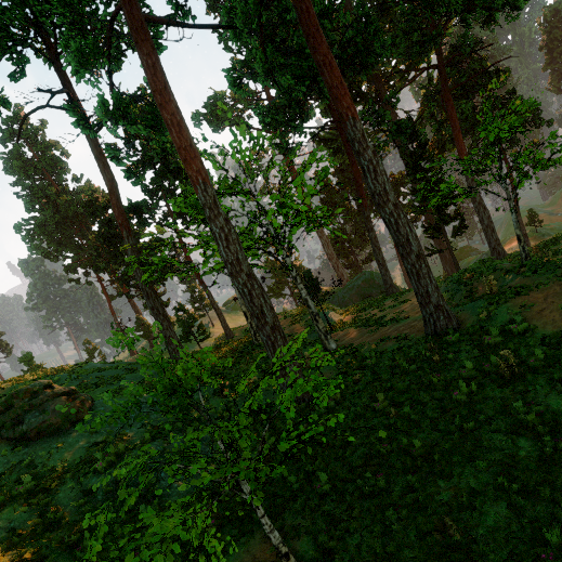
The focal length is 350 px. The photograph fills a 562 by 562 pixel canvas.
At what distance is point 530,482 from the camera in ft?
19.6

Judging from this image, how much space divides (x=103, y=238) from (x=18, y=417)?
3265 centimetres

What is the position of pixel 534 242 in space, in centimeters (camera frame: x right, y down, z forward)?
(3376, -505, 4481)

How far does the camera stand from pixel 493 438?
7.45 meters

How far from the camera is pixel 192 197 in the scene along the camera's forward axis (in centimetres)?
1757

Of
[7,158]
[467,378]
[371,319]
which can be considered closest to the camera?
[467,378]

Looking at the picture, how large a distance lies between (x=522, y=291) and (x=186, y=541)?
44.8 feet

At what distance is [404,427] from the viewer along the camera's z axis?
9.15 m

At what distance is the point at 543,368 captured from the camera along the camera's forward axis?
875 centimetres

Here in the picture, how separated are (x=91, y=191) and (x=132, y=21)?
48.9 meters

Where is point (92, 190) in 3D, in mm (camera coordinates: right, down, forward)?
(-28649, -13676, 55340)

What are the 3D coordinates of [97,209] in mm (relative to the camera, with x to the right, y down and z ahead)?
(-21156, -8133, 41920)

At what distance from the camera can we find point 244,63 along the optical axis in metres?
25.4

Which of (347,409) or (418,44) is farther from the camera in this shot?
(418,44)

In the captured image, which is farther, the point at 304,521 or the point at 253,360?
the point at 253,360

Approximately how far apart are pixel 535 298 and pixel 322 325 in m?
9.41

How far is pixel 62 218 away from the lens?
56.9 metres

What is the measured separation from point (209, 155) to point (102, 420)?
1170 cm

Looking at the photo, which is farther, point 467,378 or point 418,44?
point 418,44

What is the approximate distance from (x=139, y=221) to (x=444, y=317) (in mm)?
28632

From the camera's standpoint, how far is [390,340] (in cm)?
1554

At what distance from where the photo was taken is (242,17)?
14.8 m

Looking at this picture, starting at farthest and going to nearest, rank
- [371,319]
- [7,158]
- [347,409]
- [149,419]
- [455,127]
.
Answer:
[7,158] → [455,127] → [371,319] → [149,419] → [347,409]
